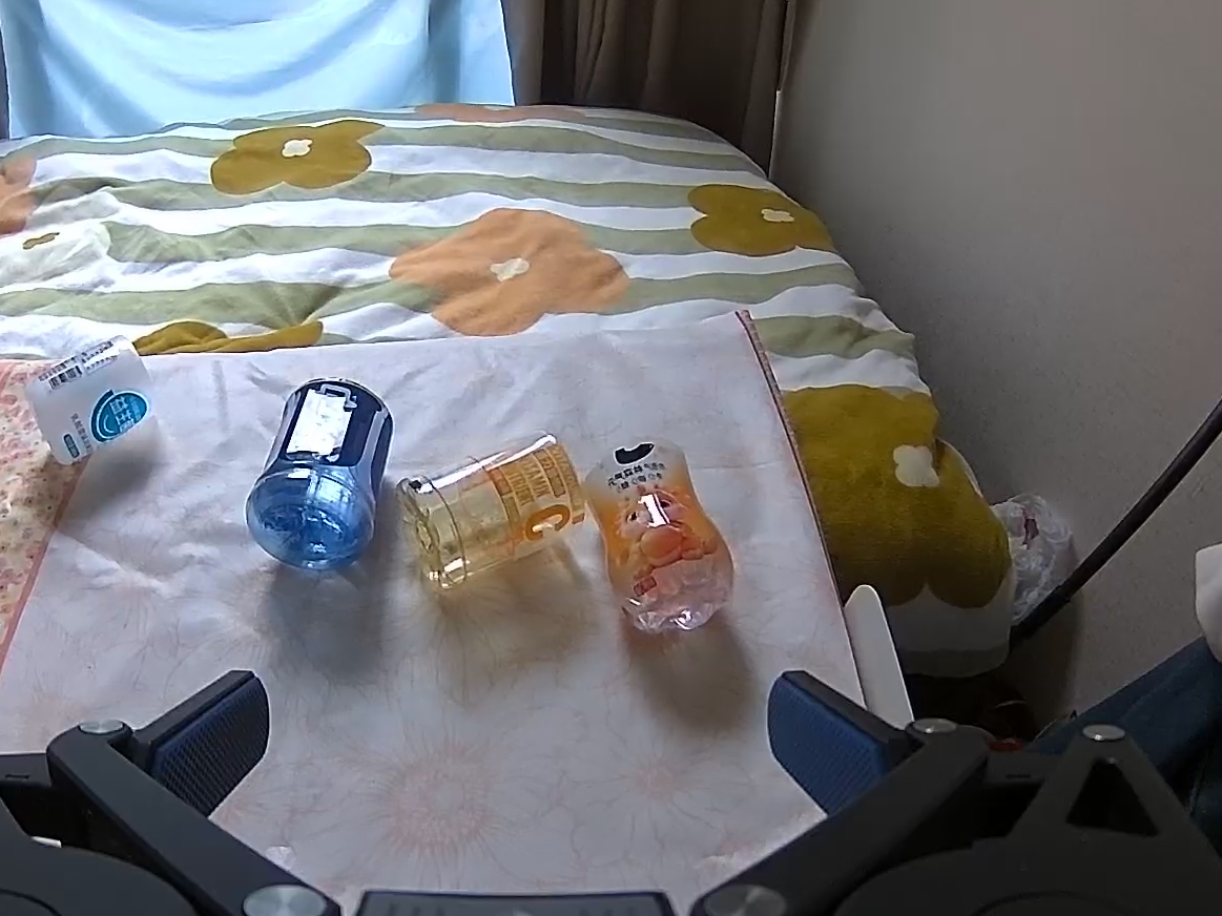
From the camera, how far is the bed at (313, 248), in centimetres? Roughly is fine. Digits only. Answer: 95
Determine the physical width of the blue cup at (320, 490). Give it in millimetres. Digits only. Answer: 59
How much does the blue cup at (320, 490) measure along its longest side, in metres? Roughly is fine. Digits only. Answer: 0.10
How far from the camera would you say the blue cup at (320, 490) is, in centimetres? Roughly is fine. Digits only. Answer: 37
